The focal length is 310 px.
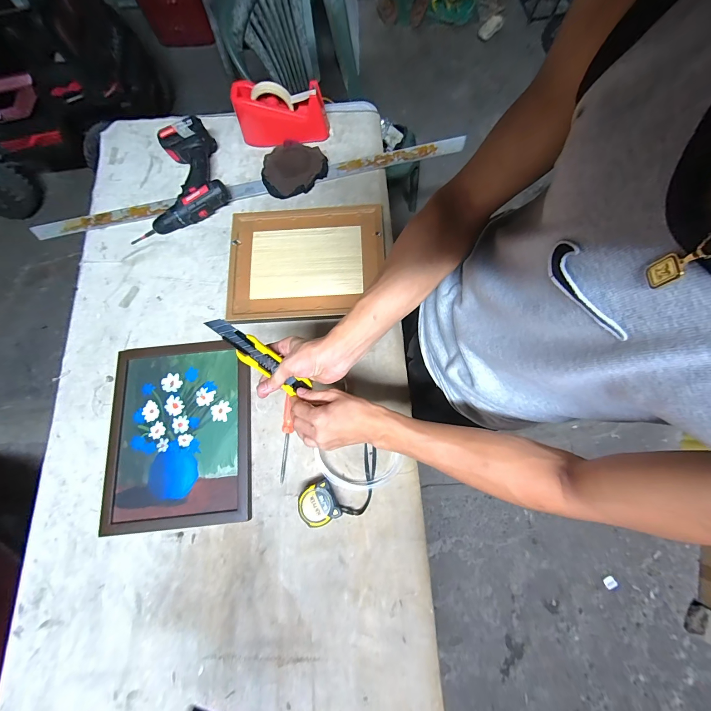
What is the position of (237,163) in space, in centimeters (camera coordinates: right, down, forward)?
(-29.1, -47.3, 76.6)

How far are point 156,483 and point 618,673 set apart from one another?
1.700 m

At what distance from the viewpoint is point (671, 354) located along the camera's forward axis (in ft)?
0.567

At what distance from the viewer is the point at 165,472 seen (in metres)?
0.573

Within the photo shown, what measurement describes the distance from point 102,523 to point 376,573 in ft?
1.600

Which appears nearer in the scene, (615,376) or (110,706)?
(615,376)

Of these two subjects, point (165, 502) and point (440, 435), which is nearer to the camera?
point (440, 435)

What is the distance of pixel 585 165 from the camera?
192mm

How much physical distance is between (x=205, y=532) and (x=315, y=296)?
490 mm

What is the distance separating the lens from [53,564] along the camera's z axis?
543 mm

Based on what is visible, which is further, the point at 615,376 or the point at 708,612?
the point at 708,612

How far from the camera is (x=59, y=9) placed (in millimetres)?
1114

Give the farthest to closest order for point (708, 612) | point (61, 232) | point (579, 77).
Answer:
point (708, 612) > point (61, 232) > point (579, 77)

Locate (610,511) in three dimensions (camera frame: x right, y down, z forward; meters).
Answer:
(0.220, 0.135, 0.269)

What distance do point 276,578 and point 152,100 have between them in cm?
203.8

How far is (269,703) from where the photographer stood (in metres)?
0.499

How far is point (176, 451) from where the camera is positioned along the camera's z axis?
58.2 cm

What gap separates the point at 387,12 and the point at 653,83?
8.955 ft

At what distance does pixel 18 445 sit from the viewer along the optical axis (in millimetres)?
1314

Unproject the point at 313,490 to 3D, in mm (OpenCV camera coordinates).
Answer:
(-73, 236, 543)

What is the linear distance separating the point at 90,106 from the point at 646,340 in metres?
1.973

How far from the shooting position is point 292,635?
521 millimetres

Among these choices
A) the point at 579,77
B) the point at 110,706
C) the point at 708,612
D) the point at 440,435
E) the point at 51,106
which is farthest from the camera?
the point at 51,106
